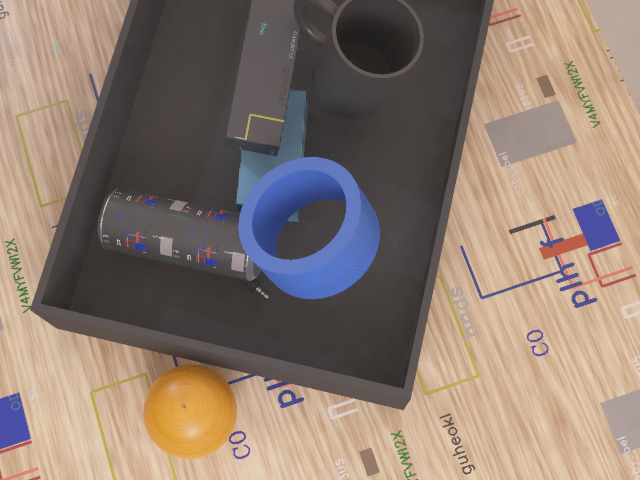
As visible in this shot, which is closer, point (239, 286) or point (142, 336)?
point (142, 336)

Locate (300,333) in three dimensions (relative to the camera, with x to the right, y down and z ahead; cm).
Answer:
(-1.6, 7.9, 81.1)

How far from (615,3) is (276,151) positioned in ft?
4.118

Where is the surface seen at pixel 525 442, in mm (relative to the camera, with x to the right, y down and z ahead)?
(168, 165, 787)

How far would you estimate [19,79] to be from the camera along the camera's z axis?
0.882 meters

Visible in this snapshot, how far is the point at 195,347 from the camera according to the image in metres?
0.736

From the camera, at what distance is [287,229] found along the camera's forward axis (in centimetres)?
83.7

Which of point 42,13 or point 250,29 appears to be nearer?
point 250,29

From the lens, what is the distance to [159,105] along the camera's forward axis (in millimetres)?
870

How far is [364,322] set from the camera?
0.813 metres

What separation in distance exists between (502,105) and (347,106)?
16.7cm

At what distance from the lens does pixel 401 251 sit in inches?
32.68

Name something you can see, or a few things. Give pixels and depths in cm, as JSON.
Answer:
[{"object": "can", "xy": [174, 233], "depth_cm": 77.6}]

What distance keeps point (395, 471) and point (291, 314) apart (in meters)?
0.155

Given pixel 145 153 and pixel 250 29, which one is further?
pixel 145 153

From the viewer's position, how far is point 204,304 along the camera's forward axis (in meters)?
0.819

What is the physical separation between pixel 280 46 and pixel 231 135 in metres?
0.085

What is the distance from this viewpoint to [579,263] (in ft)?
2.718
